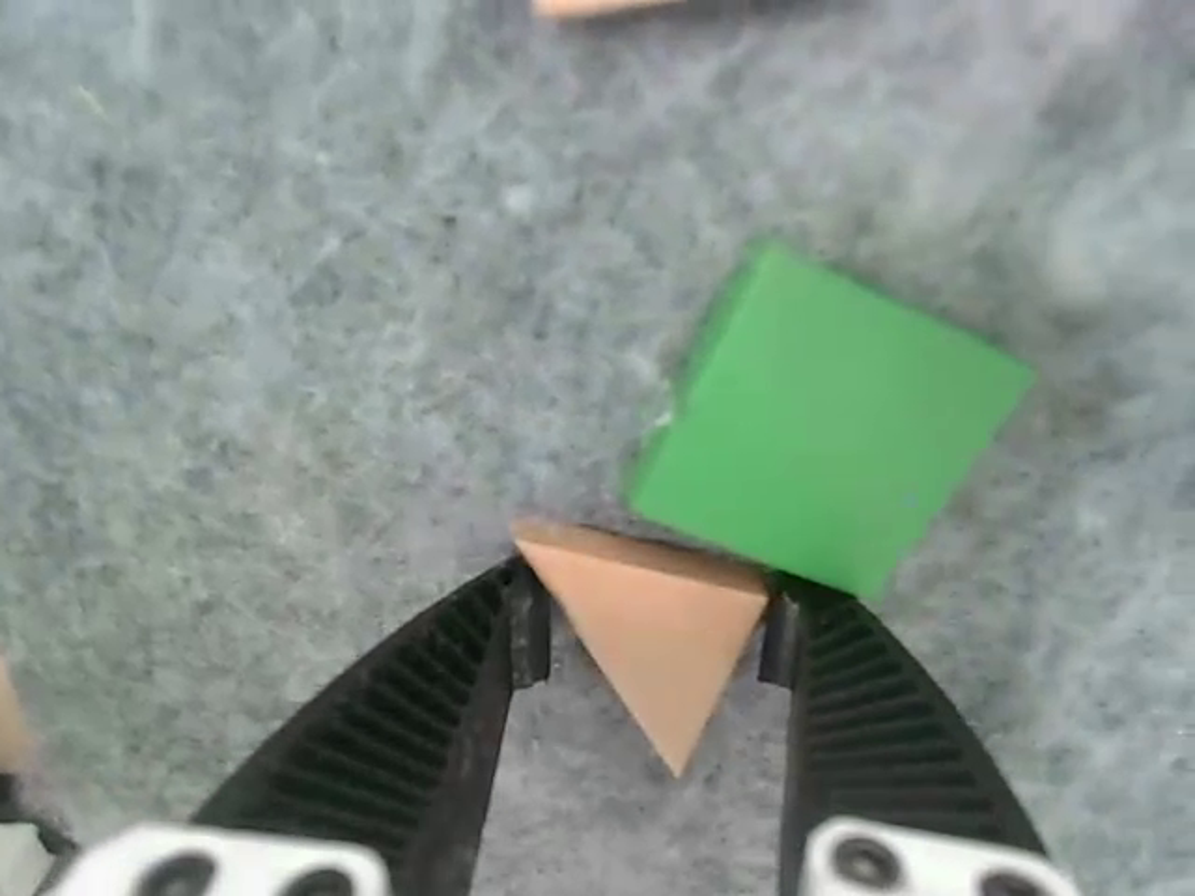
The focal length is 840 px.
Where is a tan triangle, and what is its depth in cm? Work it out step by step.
Position in the image: (654, 624)
Edge pixels: (589, 654), (727, 559)
Apparent size = √((727 - 589)² + (654 - 559)²) = 168 px
True size ≈ 2.3 cm
Depth = focal length × true size / apparent size = 840 × 2.3 / 168 = 11.5 cm
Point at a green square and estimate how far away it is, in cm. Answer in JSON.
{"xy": [820, 437], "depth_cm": 9.7}
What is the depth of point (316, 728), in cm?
8.8
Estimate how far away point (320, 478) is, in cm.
11.1
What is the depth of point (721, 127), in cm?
9.1
